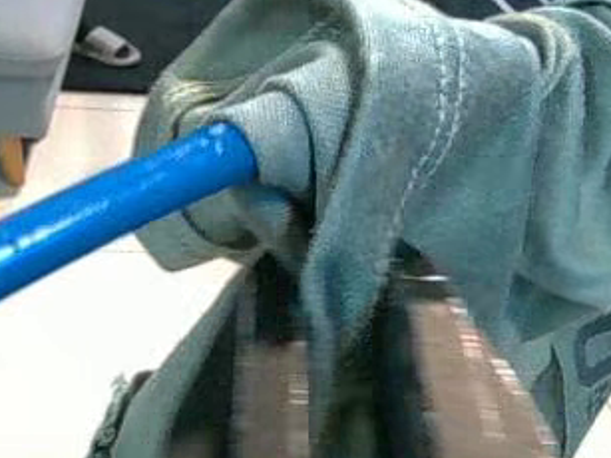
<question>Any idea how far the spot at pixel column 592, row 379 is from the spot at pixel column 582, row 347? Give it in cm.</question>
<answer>1.1 cm</answer>
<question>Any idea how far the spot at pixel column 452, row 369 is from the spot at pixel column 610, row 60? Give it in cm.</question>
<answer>7.9 cm</answer>
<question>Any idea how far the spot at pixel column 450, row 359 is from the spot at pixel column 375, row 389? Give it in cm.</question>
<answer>1.3 cm</answer>
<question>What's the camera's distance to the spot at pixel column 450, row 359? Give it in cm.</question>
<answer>7.7 cm</answer>
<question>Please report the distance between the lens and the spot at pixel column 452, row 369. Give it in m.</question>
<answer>0.076 m</answer>
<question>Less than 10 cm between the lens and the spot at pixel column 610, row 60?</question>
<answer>no</answer>
